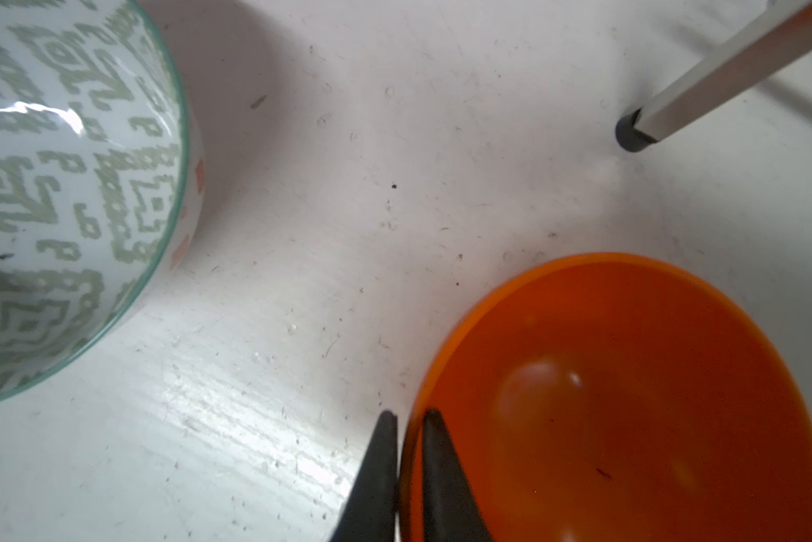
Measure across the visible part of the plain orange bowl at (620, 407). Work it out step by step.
Real span ≈ 9.8 cm
Edge pixels: (416, 400), (803, 400)
Apparent span = 803 − 416 = 387 px
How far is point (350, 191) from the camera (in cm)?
15.1
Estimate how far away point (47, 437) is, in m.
0.134
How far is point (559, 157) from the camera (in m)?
0.159
